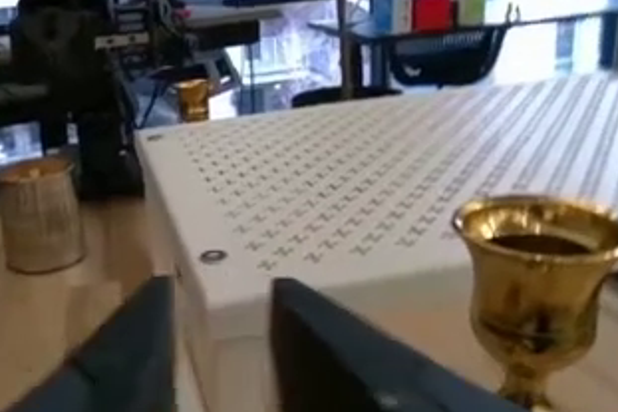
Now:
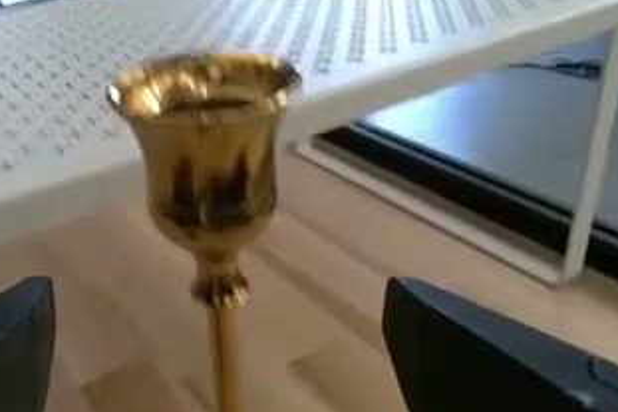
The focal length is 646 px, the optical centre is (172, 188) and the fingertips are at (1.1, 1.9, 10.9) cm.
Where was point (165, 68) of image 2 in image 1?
[502, 205]
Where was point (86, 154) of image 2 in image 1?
[384, 257]
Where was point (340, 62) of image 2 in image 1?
out of view
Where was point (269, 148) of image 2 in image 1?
[595, 291]
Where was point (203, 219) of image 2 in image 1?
[525, 341]
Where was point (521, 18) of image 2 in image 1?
out of view
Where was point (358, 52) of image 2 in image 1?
out of view
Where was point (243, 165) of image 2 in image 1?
[567, 301]
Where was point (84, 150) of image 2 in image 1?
[382, 253]
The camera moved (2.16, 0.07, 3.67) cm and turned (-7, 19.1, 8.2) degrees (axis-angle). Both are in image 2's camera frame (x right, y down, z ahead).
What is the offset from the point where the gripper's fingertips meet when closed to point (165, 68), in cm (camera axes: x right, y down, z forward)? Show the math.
Match in image 1: (502, 205)
Lens distortion: small
With the camera's turn undone = (502, 205) rotated by (7, -19.1, -8.2) degrees = (258, 99)
Disparity in x = 258 - 165 = 93 px
Pixels from centre = 258 - 172 = 86 px
Depth = (focal length * move right - pixels from centre * move ahead) / disparity = (646 * 2.16 - 86 * 3.67) / 93 = (1395.36 - 315.62) / 93 = 1079.74 / 93 = 11.6 cm
Right of the camera = (x - centre x) * depth / focal length = (165 - 172) * 11.6 / 646 = -0.1 cm
Down from the camera = (y - centre y) * depth / focal length = (68 - 188) * 11.6 / 646 = -2.2 cm
From the fingertips = (right, down, depth) - fingertips = (-0.1, -2.2, 11.6) - (1.1, 1.9, 10.9) = (-1.2, -4.1, 0.7) cm
Between the fingers? no
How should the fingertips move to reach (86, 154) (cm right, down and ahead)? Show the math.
Match in image 1: (384, 257)
Lens distortion: small
With the camera's turn undone = (384, 257) rotated by (7, -19.1, -8.2) degrees = (163, 162)
Disparity in x = 163 - 86 = 77 px
Pixels from centre = 163 - 172 = -9 px
Depth = (focal length * move right - pixels from centre * move ahead) / disparity = (646 * 2.16 - (-9) * 3.67) / 77 = (1395.36 - (-33.03)) / 77 = 1428.39 / 77 = 18.6 cm
Right of the camera = (x - centre x) * depth / focal length = (86 - 172) * 18.6 / 646 = -2.5 cm
Down from the camera = (y - centre y) * depth / focal length = (154 - 188) * 18.6 / 646 = -1.0 cm
From the fingertips = (right, down, depth) - fingertips = (-2.5, -1.0, 18.6) - (1.1, 1.9, 10.9) = (-3.6, -2.9, 7.7) cm
Between the fingers? no
